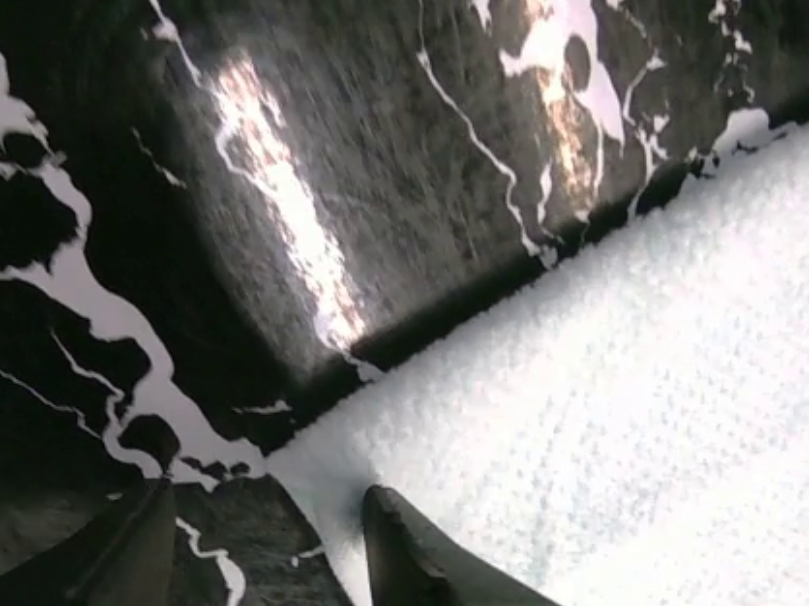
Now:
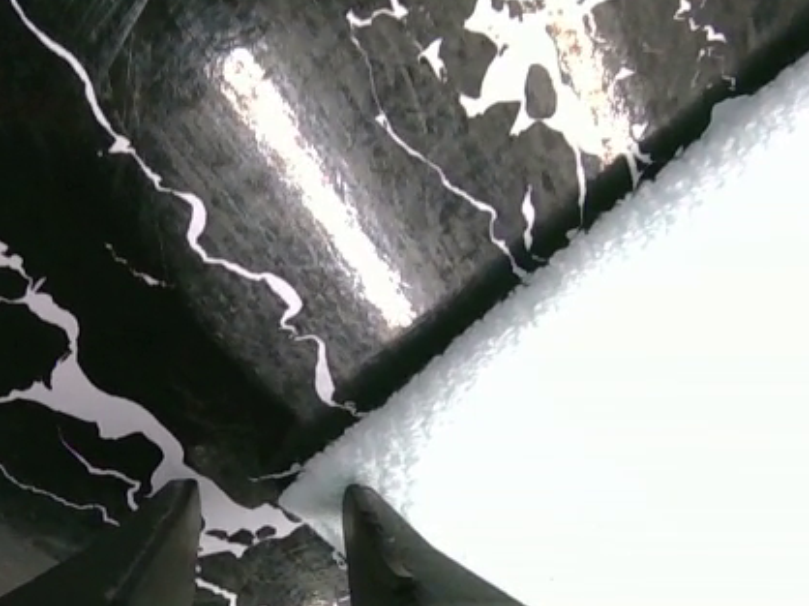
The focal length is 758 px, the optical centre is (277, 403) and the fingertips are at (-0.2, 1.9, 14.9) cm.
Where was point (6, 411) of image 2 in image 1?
[1, 289]
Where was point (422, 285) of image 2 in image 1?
[434, 238]
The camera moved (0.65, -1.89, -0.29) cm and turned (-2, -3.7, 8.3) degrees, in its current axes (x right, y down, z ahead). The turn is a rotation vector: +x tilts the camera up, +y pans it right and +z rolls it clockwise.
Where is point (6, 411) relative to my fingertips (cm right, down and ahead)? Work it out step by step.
Same point in image 1: (1, 289)
Lens distortion: small
Corrected for the turn = (1, 289) rotated by (2, 3.7, -8.3) degrees = (39, 302)
Shift in y = 302 - 411 = -109 px
Pixels from centre = 302 - 403 = -101 px
Depth = (focal length · move down - pixels from centre · move ahead) / shift = (758 · (-1.89) - (-101) · (-0.29)) / (-109) = (-1432.62 - 29.29) / (-109) = -1461.91 / (-109) = 13.4 cm
Right of the camera = (x - centre x) · depth / focal length = (6 - 277) · 13.4 / 758 = -4.8 cm
Down from the camera = (y - centre y) · depth / focal length = (411 - 403) · 13.4 / 758 = 0.1 cm
Offset = (right, down, depth) - fingertips = (-4.8, 0.1, 13.4) - (-0.2, 1.9, 14.9) = (-4.6, -1.8, -1.5) cm
Between the fingers? no
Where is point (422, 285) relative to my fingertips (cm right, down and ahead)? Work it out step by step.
Same point in image 1: (434, 238)
Lens distortion: small
Corrected for the turn = (434, 238) rotated by (2, 3.7, -8.3) degrees = (459, 182)
Shift in y = 182 - 285 = -103 px
Pixels from centre = 182 - 403 = -221 px
Depth = (focal length · move down - pixels from centre · move ahead) / shift = (758 · (-1.89) - (-221) · (-0.29)) / (-103) = (-1432.62 - 64.09) / (-103) = -1496.71 / (-103) = 14.5 cm
Right of the camera = (x - centre x) · depth / focal length = (422 - 277) · 14.5 / 758 = 2.8 cm
Down from the camera = (y - centre y) · depth / focal length = (285 - 403) · 14.5 / 758 = -2.3 cm
Offset = (right, down, depth) - fingertips = (2.8, -2.3, 14.5) - (-0.2, 1.9, 14.9) = (3.0, -4.2, -0.4) cm
Between the fingers? no
